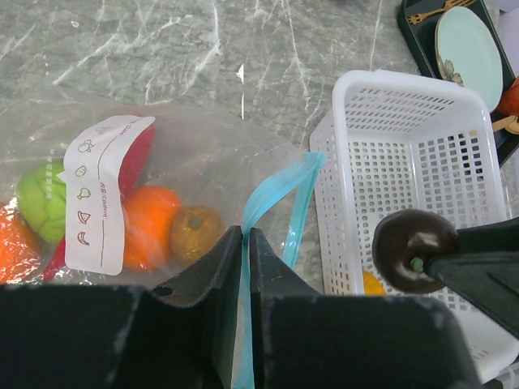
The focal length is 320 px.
> From the camera, how far is the brown fruit at pixel [197, 228], in mm?
~251 millimeters
> I'm curious how long the green apple at pixel [40, 190] is. Measure in mm.
~58 millimeters
> How far into the scene is the green apple at pixel [40, 190], counting from the camera, in mm?
~238 millimeters
